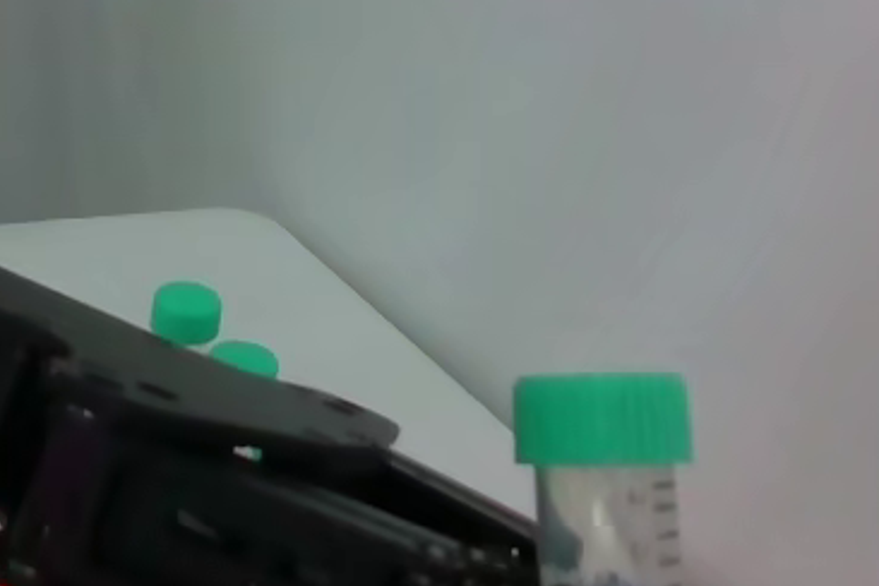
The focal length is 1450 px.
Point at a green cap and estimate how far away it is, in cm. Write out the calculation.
Location: (186, 311)
Endpoints: (152, 313), (219, 313)
Span in pixels = 219 - 152 = 67 px
Real span ≈ 2.3 cm
Distance = focal length · real span / span in pixels = 1450 · 2.3 / 67 = 49.8 cm
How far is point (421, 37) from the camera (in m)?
0.694
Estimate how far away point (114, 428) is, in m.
0.215
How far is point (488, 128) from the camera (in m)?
0.658
